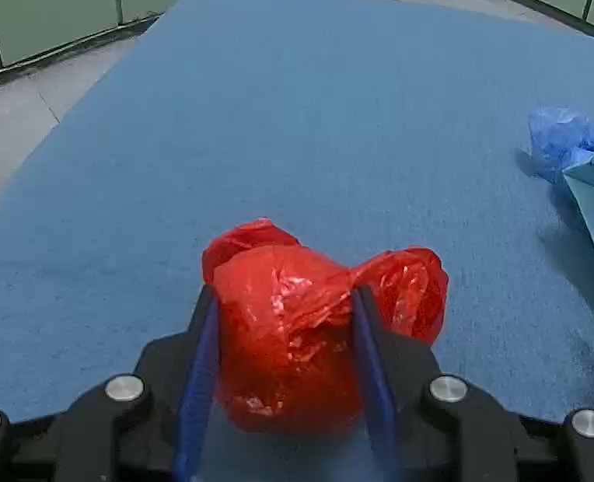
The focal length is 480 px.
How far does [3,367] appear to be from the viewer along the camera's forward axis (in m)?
0.153

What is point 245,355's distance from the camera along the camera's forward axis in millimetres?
108

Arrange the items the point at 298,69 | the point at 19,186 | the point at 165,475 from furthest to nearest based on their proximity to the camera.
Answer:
the point at 298,69 → the point at 19,186 → the point at 165,475

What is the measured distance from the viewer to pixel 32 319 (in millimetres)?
169

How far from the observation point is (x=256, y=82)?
295 mm

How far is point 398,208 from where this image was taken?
0.727 feet

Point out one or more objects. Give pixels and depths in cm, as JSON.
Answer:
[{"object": "blue table mat", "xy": [323, 111], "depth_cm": 27.6}, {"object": "crumpled red plastic bag", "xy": [292, 344], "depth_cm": 10.5}]

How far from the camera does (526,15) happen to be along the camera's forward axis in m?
1.876

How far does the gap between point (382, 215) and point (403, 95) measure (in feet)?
0.378

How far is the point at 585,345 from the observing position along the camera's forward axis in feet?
0.560

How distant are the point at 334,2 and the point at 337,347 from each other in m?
0.384

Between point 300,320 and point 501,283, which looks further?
point 501,283

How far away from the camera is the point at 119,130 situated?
0.256 m

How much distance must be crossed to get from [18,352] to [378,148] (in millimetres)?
203

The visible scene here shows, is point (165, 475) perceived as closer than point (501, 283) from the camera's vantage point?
Yes

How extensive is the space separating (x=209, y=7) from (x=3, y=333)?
1.111 ft

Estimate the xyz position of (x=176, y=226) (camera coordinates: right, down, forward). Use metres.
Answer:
(-0.053, -0.006, 0.208)

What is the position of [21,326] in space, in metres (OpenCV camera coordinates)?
(-0.109, 0.037, 0.166)
